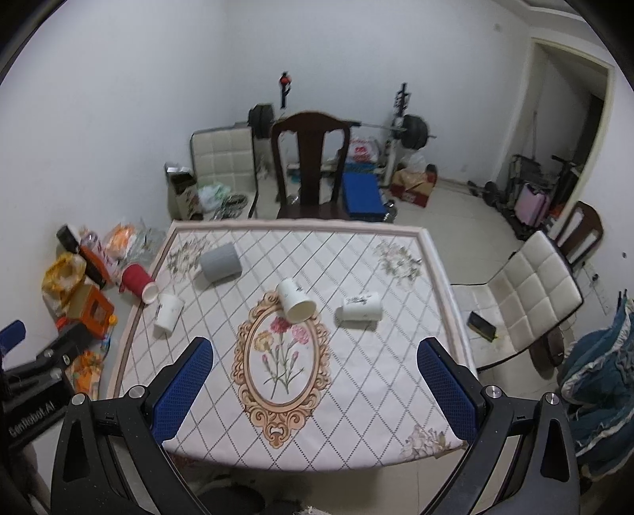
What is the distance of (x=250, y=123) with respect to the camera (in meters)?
1.657

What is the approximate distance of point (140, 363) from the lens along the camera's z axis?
45.7cm

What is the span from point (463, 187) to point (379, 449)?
2952 mm

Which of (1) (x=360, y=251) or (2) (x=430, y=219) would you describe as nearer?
(1) (x=360, y=251)

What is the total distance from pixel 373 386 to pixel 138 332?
599 millimetres

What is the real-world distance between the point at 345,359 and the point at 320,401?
0.108m

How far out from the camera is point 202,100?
3.982 ft

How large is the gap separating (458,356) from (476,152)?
2643 mm

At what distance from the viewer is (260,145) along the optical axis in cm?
197.6

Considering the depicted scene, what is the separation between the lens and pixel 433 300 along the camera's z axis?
0.609m

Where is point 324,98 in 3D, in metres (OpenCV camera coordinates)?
(0.081, -1.505, 1.783)

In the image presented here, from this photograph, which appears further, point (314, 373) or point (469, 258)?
point (469, 258)

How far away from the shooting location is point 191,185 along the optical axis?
1.070 m

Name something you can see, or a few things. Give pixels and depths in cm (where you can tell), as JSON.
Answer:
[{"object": "white padded chair", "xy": [531, 293]}, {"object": "grey cup", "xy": [220, 262], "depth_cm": 58.2}, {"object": "white cup", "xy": [361, 306], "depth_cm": 53.0}, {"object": "orange box", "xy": [92, 307]}, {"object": "dark wooden chair", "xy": [310, 166], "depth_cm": 122.3}, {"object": "patterned tablecloth", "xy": [356, 376], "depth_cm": 48.2}]

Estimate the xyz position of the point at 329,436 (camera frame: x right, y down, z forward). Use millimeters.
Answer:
(28, 328, 396)

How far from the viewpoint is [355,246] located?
72.8 centimetres

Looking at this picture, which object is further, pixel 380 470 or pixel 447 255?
pixel 447 255

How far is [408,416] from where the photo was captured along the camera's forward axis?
41.9cm
